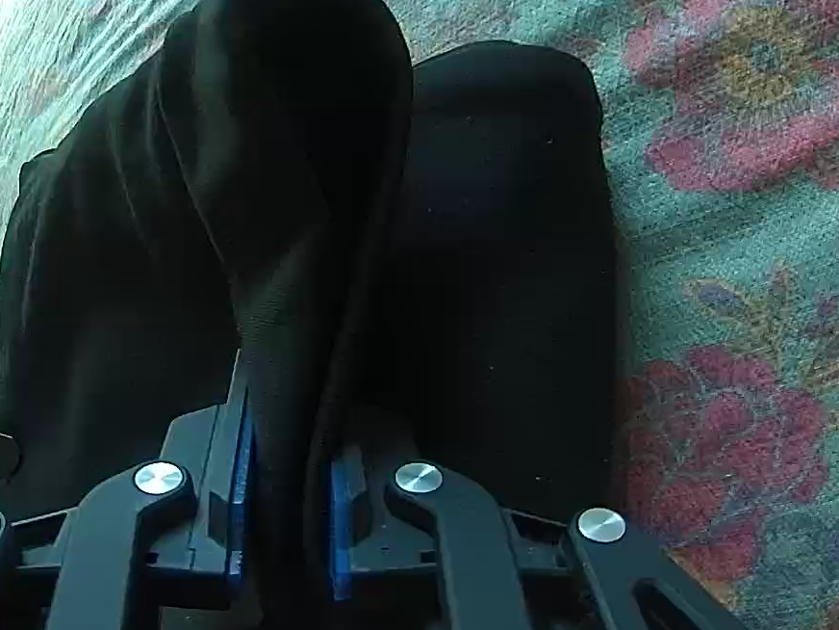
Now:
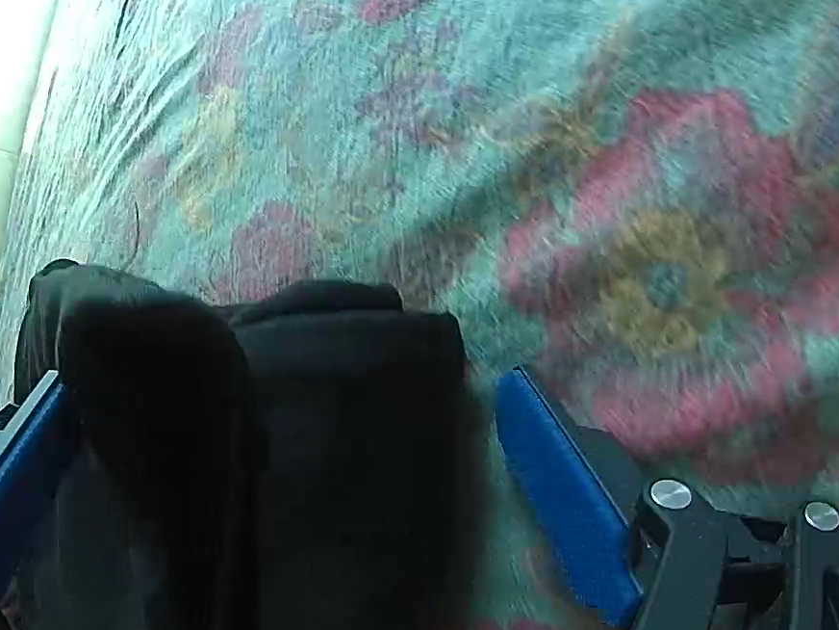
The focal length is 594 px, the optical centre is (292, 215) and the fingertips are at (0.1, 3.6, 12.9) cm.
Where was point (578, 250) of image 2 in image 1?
[695, 39]
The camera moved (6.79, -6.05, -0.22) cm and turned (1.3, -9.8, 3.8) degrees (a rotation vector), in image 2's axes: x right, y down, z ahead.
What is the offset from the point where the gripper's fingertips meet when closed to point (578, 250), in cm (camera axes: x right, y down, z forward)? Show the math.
Same point in image 1: (695, 39)
Lens distortion: too large to triangulate
Estimated depth ≈ 11.3 cm
Right of the camera ≈ 6.0 cm
Down from the camera ≈ 0.7 cm
From the fingertips = (right, down, depth) - fingertips = (6.0, 0.7, 11.3) - (0.1, 3.6, 12.9) = (5.9, -2.9, -1.6) cm
Between the fingers? no
